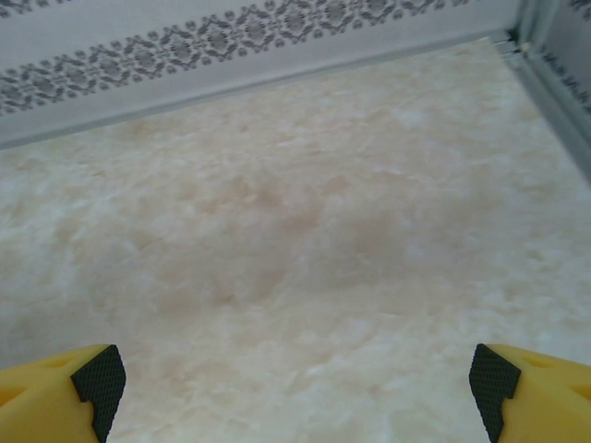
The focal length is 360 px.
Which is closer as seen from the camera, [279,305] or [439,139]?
[279,305]

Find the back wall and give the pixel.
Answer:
[231,37]

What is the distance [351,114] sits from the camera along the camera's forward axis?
0.495 meters

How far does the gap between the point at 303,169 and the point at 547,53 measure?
40.7cm

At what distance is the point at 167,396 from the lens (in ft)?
1.107

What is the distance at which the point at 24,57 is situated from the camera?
0.546 metres

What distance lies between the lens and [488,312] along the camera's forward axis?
0.320 m

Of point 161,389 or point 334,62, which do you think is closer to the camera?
point 161,389

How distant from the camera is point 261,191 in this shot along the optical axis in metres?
0.452

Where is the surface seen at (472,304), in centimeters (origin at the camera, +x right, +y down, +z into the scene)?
(16.0, 7.1, 32.7)

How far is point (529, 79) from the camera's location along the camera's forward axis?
1.590 ft

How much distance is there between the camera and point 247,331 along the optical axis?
357 millimetres

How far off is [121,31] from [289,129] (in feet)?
0.949

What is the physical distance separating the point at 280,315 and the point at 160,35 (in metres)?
0.450

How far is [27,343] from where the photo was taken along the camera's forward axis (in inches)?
15.76

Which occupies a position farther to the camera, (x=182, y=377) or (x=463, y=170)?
(x=463, y=170)

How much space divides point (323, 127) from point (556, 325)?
34.0 centimetres

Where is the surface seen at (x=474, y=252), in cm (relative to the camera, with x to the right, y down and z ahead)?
(17.4, 2.6, 35.3)
